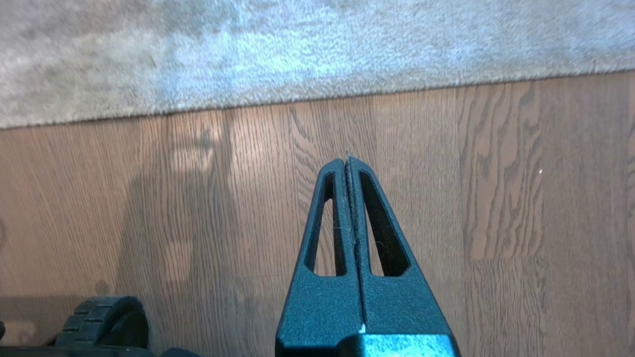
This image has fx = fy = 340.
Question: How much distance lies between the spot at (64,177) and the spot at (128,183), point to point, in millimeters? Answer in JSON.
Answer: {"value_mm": 104}

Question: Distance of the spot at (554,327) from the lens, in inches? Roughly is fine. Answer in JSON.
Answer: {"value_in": 21}

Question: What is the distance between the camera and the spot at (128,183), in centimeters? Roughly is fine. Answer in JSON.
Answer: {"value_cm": 53}

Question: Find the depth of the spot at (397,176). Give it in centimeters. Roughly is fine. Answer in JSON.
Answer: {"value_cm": 51}

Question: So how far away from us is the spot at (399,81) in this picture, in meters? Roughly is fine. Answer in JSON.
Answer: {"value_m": 0.50}

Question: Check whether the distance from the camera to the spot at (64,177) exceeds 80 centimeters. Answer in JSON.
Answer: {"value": false}

